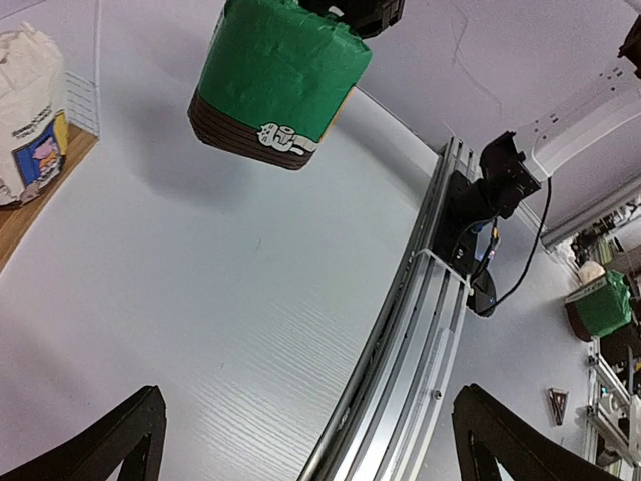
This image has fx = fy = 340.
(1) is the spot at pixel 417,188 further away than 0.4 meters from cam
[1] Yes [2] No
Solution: 1
